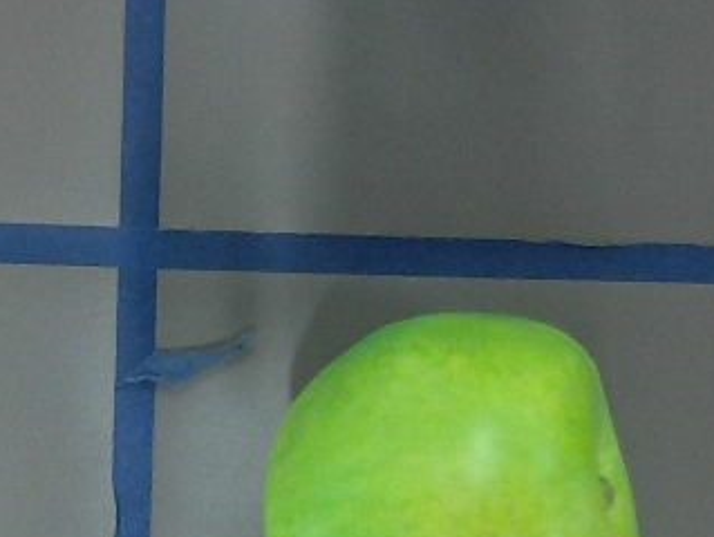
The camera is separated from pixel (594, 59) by 0.26 m.
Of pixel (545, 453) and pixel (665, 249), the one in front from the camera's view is pixel (545, 453).
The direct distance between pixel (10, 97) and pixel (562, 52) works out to 0.14 m.
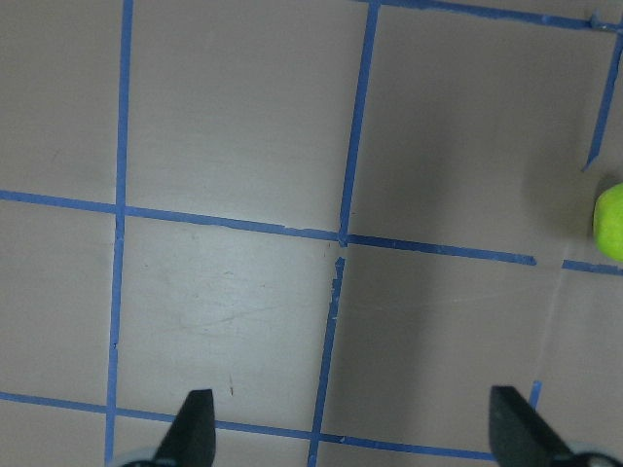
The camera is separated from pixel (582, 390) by 0.51 m.
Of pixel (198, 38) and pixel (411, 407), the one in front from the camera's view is pixel (198, 38).
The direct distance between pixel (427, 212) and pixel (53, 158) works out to 0.40 m.
